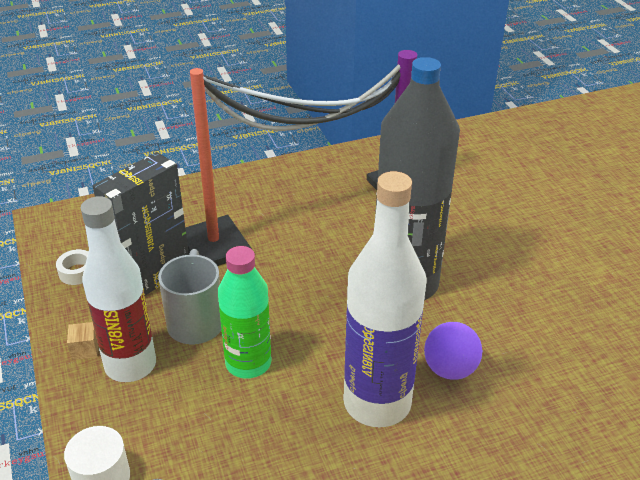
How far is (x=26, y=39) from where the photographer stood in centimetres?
295.0

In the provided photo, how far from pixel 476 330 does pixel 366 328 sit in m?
0.250

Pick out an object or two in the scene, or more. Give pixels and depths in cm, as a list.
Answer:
- cube (82, 341): 94.1 cm

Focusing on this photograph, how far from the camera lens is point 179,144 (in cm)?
243.7

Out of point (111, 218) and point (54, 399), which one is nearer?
point (111, 218)

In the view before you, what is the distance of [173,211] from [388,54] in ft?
4.112

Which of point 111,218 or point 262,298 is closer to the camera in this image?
point 111,218

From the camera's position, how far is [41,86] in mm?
2694

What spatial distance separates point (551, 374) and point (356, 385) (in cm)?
24.5

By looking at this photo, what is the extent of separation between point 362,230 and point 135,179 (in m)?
0.339

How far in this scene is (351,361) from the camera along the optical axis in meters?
0.845

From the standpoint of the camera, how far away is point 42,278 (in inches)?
41.89

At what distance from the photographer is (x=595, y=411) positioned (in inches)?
35.61

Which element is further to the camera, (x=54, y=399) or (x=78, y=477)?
(x=54, y=399)

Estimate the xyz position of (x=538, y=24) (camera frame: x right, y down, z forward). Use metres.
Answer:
(0.818, -0.807, 3.065)

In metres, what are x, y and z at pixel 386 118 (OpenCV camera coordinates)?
(0.074, -0.135, 0.911)

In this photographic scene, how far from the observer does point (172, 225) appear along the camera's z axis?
101.8 cm

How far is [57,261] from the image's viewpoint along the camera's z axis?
41.77 inches
